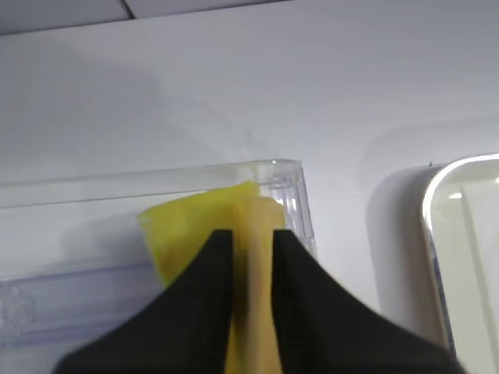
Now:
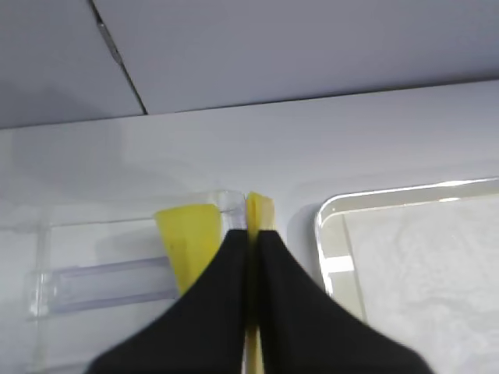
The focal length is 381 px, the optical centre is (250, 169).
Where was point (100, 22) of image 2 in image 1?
out of view
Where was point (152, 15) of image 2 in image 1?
out of view
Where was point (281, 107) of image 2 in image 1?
[357, 0]
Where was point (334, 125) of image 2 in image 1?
[448, 30]
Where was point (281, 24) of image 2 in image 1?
out of view
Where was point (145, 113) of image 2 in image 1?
[131, 16]
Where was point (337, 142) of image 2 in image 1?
[454, 61]
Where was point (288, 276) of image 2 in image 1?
on the gripper
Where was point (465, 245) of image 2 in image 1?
out of view
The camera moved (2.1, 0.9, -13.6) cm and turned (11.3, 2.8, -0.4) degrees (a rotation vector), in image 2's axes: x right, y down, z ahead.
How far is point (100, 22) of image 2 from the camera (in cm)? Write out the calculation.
Same point in image 1: out of view, so can't triangulate
Depth ≈ 26.6 cm
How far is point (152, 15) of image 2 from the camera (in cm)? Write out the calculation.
Same point in image 1: out of view, so can't triangulate
Depth ≈ 26.6 cm
